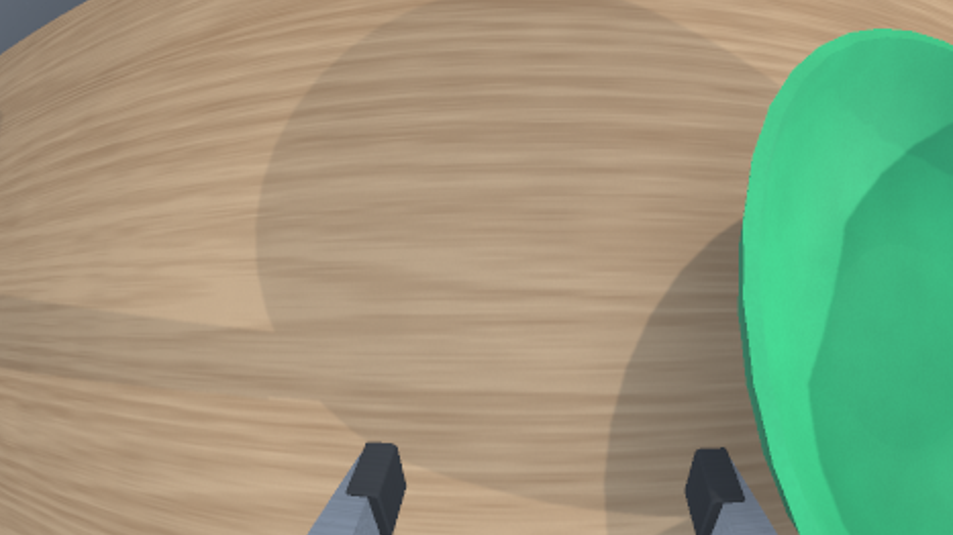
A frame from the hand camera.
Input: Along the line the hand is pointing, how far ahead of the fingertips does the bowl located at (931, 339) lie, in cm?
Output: 3.3 centimeters
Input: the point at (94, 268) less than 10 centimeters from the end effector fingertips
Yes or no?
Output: no
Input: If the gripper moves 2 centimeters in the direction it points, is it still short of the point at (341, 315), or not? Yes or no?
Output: yes
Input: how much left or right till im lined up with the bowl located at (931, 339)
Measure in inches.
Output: 4.6 inches to the right
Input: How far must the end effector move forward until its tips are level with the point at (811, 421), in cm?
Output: 1.6 centimeters
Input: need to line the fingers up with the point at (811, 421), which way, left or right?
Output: right
